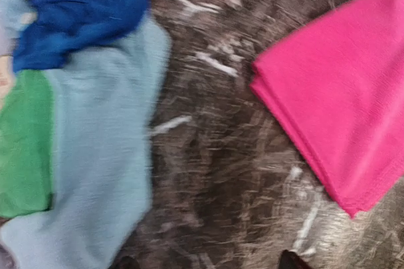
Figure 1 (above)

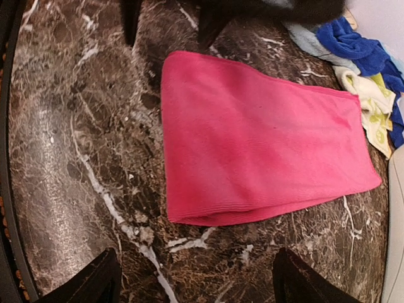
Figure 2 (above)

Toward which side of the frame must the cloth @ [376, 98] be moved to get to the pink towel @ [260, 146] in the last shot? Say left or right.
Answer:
Left.
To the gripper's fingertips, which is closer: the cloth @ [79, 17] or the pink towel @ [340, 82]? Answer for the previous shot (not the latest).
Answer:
The pink towel.
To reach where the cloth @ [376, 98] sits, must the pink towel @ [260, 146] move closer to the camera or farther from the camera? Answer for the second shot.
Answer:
Farther.
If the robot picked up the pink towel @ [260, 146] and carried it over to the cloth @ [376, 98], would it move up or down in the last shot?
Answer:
Up.
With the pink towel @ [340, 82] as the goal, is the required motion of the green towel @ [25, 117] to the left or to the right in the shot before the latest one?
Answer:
Right.
